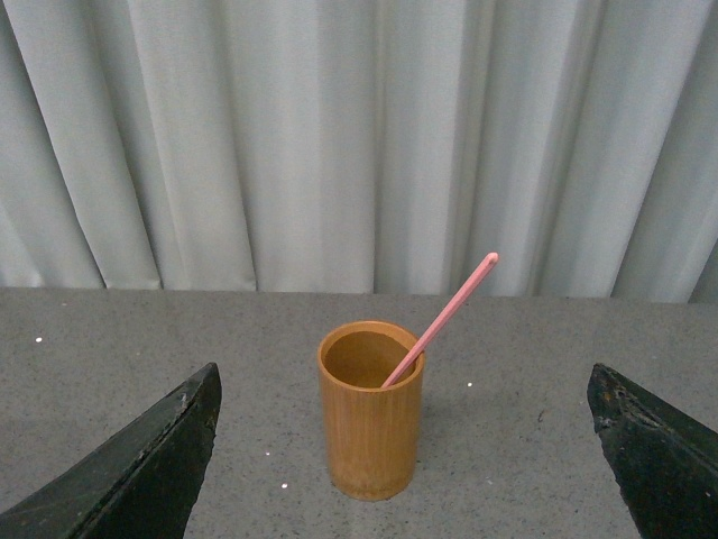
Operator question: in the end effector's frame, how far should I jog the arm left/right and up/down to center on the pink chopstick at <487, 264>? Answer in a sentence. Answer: To center the pink chopstick at <487, 264> on the tool axis, the gripper moves 0.077 metres right and 0.074 metres down.
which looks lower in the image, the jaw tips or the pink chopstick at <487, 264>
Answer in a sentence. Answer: The jaw tips are lower in the image.
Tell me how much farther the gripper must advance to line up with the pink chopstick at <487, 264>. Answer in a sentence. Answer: The remaining forward travel before the fingers are even with the pink chopstick at <487, 264> is 0.187 metres.
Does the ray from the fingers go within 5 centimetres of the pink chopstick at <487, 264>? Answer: no
